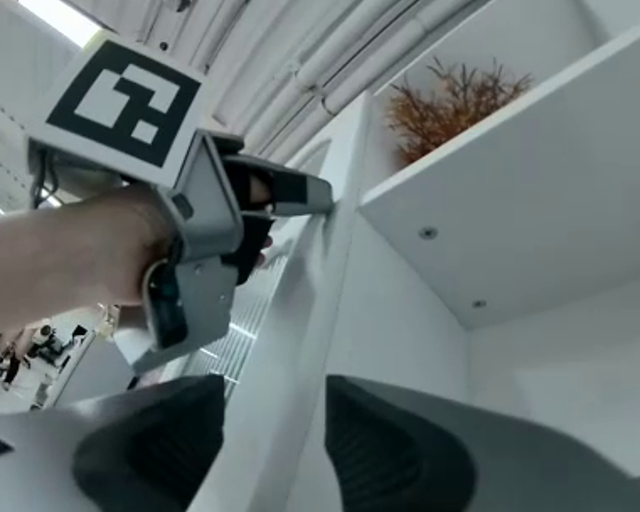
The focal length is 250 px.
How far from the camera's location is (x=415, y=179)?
0.18 m

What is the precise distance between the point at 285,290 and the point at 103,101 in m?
0.16

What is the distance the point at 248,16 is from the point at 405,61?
0.90 metres

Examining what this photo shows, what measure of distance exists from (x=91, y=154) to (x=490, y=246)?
283mm

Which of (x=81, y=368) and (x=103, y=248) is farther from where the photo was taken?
(x=81, y=368)

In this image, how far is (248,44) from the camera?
44.44 inches

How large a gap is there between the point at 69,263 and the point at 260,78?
1600mm

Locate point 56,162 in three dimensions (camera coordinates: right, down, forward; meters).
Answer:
(-0.148, -0.054, 0.092)

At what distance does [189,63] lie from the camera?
121.7 cm

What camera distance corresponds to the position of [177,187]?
4.01 inches

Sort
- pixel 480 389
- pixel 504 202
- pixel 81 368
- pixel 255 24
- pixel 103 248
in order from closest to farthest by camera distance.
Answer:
1. pixel 103 248
2. pixel 504 202
3. pixel 480 389
4. pixel 255 24
5. pixel 81 368

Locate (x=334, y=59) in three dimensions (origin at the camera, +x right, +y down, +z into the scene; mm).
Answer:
(84, -755, 846)

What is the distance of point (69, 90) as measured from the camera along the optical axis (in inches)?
2.77

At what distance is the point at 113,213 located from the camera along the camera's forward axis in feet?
0.34

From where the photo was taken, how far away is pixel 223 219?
0.12 metres

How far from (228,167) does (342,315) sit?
0.11 m

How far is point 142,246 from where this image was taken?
114 mm

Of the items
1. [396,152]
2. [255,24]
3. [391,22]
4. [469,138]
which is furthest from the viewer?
[255,24]

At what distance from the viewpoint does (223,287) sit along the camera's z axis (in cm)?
13.7

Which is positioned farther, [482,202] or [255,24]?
[255,24]

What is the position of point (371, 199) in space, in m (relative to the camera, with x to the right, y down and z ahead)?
(0.042, -0.045, 0.205)

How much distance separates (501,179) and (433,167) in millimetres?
50

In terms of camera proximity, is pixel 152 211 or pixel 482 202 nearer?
pixel 152 211
